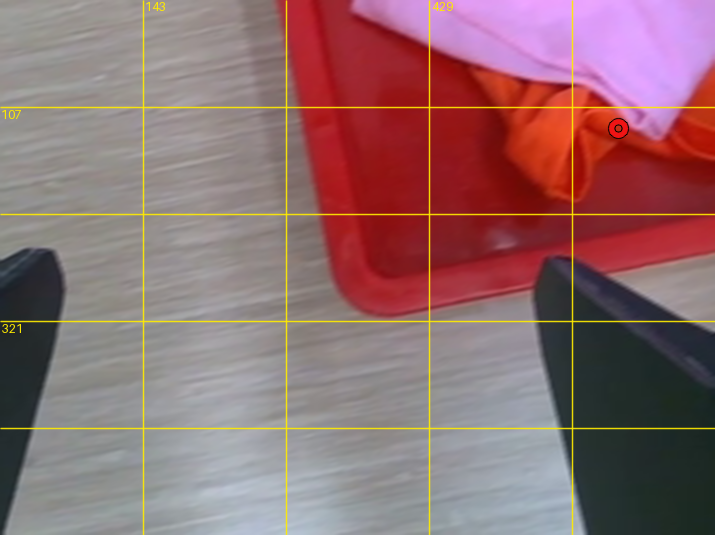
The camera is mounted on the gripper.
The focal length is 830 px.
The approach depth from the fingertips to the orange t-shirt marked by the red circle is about 15.9 centimetres.
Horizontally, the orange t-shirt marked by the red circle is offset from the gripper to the right.
